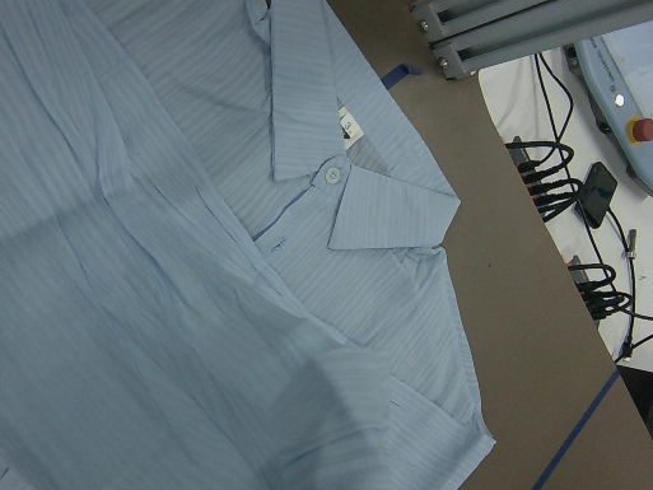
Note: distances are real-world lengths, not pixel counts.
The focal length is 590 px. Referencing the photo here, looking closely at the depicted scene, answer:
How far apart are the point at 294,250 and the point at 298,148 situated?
0.231 feet

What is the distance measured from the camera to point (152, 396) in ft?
1.15

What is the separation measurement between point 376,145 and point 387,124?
0.02 metres

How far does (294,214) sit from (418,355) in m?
0.16

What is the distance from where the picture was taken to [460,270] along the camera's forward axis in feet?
1.65

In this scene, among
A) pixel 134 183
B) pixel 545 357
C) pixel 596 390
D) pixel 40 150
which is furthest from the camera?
pixel 596 390

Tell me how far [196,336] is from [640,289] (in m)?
0.70

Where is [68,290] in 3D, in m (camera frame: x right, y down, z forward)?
(-0.146, 0.026, 0.333)

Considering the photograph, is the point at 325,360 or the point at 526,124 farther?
the point at 526,124

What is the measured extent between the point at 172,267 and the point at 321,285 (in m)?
0.11

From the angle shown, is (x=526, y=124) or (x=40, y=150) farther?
(x=526, y=124)

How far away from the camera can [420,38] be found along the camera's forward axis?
46.5cm

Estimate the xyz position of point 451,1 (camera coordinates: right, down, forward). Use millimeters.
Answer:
(89, -174, 428)

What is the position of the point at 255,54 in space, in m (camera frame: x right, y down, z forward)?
(-0.047, -0.126, 0.394)

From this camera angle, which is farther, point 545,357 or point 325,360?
point 545,357

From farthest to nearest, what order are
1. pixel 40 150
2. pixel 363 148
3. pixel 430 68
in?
pixel 430 68
pixel 363 148
pixel 40 150

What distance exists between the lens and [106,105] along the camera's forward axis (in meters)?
0.34

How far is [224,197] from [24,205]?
0.12 metres

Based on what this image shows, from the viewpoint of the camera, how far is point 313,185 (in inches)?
16.52

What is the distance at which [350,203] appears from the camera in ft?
1.43

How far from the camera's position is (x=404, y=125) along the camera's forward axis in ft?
1.51

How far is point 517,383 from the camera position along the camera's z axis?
546mm

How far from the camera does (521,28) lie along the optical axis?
401mm
